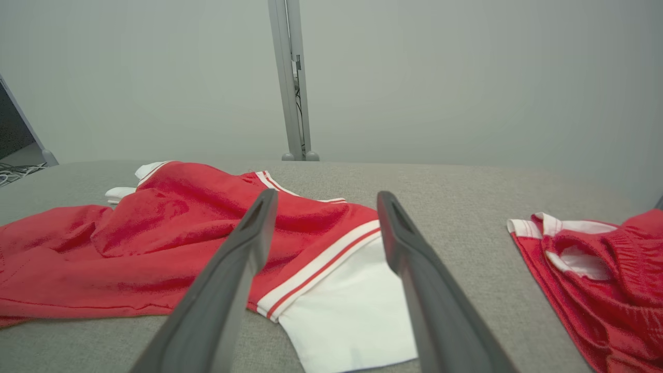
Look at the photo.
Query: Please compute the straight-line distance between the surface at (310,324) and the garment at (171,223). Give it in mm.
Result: That's roughly 207mm.
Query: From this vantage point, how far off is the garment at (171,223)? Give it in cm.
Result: Around 28.8cm.
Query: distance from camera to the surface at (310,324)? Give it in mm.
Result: Estimated at 182mm.
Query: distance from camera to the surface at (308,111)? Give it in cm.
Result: Roughly 70.2cm from the viewpoint.
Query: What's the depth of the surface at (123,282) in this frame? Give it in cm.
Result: 20.5cm or so.
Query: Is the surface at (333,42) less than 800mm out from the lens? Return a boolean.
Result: True
